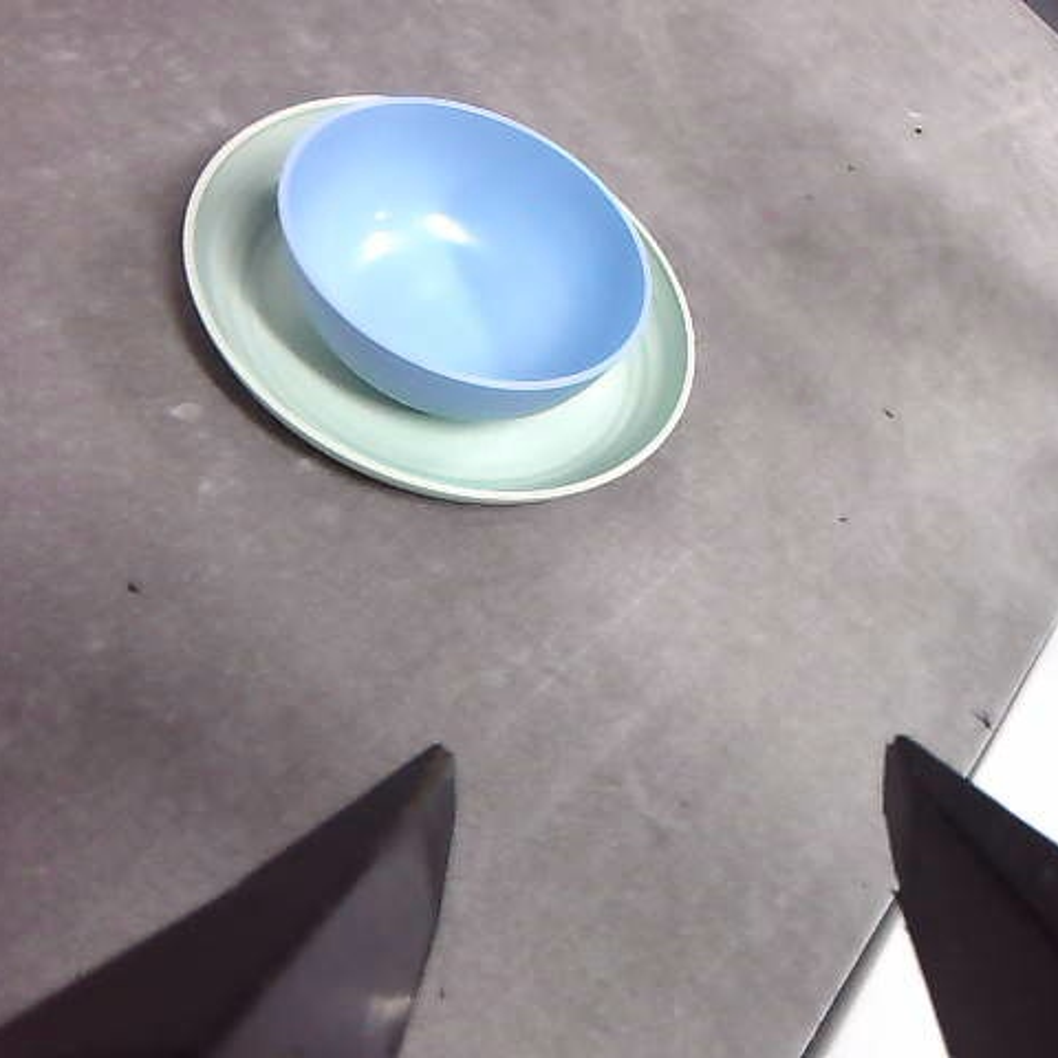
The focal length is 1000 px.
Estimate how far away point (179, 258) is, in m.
0.379
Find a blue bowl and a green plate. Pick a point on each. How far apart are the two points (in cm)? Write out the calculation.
Blue bowl: at (472, 270), depth ≈ 43.4 cm
Green plate: at (565, 450), depth ≈ 40.6 cm
Offset in the image plane ≈ 9.1 cm
Depth offset = 43.4 - 40.6 = 2.8 cm
Distance = sqrt(offset in the image plane^2 + depth offset^2) = sqrt(9.1^2 + 2.8^2) = 9.5 cm
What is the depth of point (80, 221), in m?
0.367
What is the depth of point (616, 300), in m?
0.413
